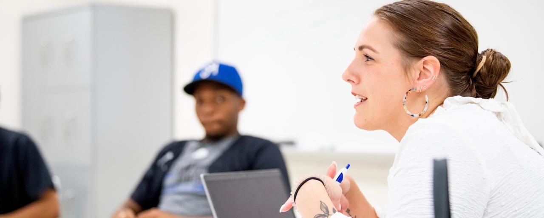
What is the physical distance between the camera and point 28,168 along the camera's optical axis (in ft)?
6.61

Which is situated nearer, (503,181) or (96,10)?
(503,181)

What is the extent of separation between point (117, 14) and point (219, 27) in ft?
2.47

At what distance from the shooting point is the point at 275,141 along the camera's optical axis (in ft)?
9.59

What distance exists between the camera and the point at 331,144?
2.62 metres

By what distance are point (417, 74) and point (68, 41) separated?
3.10m

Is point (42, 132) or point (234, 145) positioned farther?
point (42, 132)

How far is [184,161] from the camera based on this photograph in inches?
84.4

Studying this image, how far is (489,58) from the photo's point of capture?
1.03m

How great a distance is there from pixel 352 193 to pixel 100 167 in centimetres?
261

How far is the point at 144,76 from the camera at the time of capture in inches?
144

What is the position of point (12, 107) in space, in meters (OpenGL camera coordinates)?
(-2.00, 0.01, -4.16)

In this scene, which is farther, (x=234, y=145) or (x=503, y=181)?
(x=234, y=145)

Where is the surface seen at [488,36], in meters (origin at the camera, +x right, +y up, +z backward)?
(0.81, 0.27, -2.03)

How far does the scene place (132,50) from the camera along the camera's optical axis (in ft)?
11.9

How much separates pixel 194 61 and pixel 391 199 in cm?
284

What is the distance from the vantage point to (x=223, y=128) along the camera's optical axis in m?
2.19

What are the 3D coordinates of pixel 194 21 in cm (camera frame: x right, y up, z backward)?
(-52, 58, -360)

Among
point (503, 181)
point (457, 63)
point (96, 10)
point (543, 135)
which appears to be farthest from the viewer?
point (96, 10)

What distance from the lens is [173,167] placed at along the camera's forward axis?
2166mm

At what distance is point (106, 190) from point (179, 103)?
739 mm

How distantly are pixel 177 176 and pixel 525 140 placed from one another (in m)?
1.41

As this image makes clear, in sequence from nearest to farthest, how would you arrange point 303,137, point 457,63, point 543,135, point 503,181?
point 503,181 → point 457,63 → point 543,135 → point 303,137
